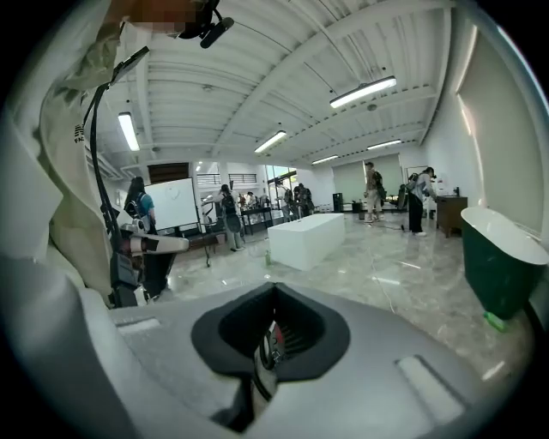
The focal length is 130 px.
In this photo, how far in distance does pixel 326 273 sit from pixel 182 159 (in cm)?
437.3

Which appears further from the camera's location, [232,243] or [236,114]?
[232,243]

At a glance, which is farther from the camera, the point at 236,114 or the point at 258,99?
the point at 236,114

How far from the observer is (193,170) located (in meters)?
3.496

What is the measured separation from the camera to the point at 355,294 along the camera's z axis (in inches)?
40.88

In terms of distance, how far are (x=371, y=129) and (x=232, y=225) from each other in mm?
4931

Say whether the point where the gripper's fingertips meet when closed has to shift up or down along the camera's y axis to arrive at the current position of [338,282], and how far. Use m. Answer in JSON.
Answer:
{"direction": "down", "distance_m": 0.677}

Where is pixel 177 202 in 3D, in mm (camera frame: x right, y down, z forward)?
(-1882, -301, 2115)

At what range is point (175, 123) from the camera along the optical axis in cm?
188.9

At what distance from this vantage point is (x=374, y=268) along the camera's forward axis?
134.7cm

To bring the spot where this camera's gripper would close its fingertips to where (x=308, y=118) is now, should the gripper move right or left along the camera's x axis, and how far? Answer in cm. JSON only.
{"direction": "right", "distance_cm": 80.2}

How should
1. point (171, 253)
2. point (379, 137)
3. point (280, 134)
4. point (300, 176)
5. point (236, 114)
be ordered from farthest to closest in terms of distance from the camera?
point (300, 176) → point (379, 137) → point (280, 134) → point (236, 114) → point (171, 253)

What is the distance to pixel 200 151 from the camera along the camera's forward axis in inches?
129.72

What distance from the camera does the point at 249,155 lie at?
421.5 centimetres

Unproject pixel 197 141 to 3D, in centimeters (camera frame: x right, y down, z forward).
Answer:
(-210.7, -206.2, 285.2)

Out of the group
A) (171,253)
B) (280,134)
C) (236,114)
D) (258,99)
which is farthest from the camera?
(280,134)

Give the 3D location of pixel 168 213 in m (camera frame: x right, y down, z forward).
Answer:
(-2.054, -0.086, 2.043)

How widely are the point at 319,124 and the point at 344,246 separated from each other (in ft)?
10.091

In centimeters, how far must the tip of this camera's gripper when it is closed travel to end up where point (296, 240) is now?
163.7

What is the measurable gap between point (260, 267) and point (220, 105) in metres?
3.010

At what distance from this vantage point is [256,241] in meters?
3.516

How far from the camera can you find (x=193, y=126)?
7.202 ft

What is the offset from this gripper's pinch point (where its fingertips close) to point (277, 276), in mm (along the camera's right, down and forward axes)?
(26, 737, 1553)

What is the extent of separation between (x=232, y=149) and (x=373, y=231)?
15.106ft

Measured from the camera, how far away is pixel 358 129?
3034 millimetres

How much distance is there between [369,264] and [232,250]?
275.2cm

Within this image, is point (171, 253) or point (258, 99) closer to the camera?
point (171, 253)
